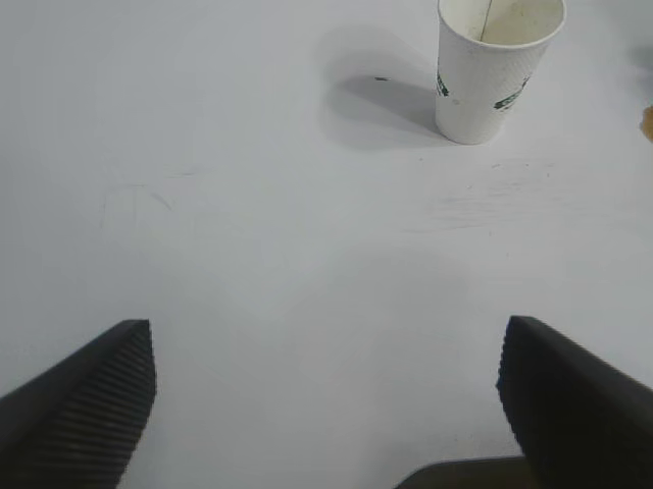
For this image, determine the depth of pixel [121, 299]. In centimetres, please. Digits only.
39.0
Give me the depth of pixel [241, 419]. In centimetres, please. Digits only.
34.5
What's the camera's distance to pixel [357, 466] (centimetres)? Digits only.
32.9
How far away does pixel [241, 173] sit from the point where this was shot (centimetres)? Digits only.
44.3
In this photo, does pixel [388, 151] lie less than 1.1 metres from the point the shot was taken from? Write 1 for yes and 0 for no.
1
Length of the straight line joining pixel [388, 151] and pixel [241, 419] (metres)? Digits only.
0.244
